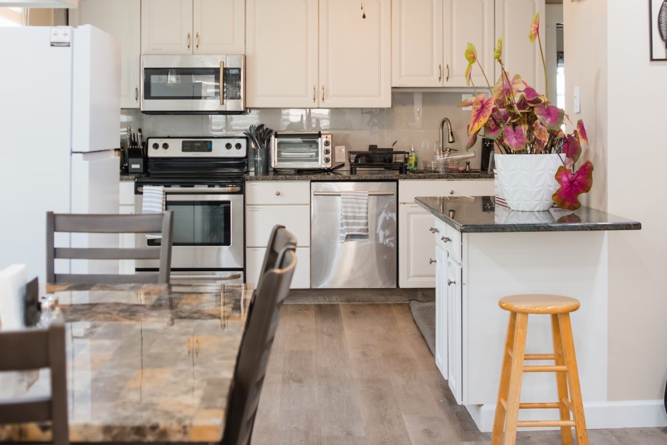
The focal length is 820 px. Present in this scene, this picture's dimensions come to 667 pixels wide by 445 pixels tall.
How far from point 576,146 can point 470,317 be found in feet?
2.65

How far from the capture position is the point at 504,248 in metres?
3.24

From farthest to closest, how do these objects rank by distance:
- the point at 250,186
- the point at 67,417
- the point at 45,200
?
the point at 250,186
the point at 45,200
the point at 67,417

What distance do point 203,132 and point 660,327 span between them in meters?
3.88

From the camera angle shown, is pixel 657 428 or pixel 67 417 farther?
pixel 657 428

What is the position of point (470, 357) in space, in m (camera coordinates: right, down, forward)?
(0.54, 0.52, 3.29)

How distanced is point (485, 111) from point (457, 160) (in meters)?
2.87

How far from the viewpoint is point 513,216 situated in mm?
3222

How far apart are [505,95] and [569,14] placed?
2.44 feet

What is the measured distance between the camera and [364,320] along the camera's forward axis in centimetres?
529

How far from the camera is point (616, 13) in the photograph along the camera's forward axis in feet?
10.6

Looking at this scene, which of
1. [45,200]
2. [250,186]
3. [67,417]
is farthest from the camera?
[250,186]

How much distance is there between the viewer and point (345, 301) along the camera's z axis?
5842 mm

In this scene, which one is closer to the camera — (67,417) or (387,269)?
(67,417)

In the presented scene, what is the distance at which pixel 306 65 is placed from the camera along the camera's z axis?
5871 millimetres

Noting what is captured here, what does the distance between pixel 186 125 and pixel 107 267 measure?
287 cm

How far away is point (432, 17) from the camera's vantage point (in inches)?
231

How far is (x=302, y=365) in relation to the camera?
13.9 ft

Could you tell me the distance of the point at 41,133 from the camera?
3183 millimetres

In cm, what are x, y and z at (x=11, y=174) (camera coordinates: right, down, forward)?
(-125, -19, 320)

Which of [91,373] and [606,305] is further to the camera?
[606,305]

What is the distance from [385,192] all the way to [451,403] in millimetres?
2243

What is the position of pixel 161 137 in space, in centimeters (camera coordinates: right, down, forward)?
(-126, -62, 602)
